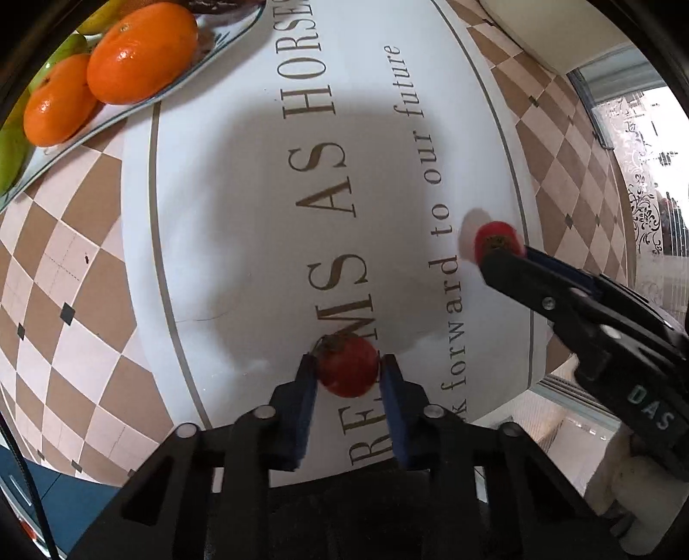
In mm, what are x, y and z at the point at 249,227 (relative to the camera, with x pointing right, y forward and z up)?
(-46, 116, 31)

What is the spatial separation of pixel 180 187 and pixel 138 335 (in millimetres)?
80

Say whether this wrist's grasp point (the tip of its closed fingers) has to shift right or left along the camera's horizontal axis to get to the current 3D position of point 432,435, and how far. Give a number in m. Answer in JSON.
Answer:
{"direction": "right", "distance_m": 0.027}

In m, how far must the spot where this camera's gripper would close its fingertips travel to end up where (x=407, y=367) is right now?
0.037

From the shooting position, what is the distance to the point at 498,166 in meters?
0.146

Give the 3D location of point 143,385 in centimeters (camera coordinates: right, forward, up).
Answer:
(-11.4, 10.9, -5.2)

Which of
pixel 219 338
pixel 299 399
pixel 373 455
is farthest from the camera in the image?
pixel 373 455

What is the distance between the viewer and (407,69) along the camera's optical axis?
0.411ft

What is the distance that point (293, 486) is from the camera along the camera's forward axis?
135mm

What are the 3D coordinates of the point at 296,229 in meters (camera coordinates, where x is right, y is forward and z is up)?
(-0.024, 0.122, 0.030)

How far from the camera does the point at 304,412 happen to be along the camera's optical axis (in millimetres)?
85

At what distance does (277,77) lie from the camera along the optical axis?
0.359 ft

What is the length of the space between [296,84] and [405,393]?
0.536 feet

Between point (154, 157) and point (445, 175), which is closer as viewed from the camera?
point (154, 157)

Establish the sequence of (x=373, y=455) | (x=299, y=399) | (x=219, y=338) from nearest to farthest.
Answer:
1. (x=299, y=399)
2. (x=219, y=338)
3. (x=373, y=455)

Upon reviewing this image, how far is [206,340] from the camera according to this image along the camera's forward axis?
0.381 ft

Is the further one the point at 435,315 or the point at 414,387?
the point at 435,315

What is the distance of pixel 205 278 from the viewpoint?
114mm

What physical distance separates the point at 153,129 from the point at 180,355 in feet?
0.416

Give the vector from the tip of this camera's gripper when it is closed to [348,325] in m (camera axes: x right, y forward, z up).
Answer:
(0.001, 0.001, 0.018)

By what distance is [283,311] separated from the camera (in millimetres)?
124

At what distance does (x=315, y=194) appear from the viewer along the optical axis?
12.2 centimetres

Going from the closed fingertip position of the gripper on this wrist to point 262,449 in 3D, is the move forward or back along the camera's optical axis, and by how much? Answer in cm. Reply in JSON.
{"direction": "back", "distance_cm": 6.5}

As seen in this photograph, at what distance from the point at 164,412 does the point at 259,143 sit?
15.6 centimetres

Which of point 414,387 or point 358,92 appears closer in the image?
point 414,387

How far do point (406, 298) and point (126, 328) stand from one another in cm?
15.4

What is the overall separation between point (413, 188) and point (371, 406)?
0.400 feet
